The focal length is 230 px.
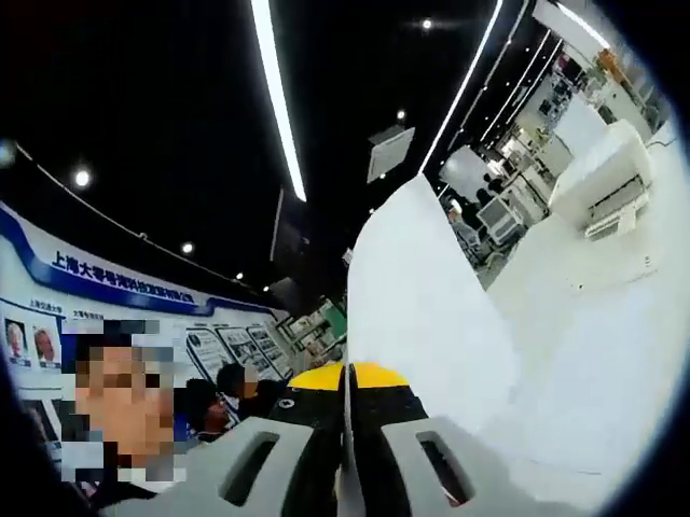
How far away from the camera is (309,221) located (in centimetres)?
98.7

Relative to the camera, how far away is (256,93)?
167.0 centimetres

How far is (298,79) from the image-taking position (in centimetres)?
177.4

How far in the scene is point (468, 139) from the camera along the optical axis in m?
4.25

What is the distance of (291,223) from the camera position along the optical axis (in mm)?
1081

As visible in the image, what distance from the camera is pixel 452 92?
3026mm

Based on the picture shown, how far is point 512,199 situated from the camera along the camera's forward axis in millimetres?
2579

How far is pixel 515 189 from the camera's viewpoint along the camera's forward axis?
2594 mm

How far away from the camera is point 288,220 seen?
42.54 inches
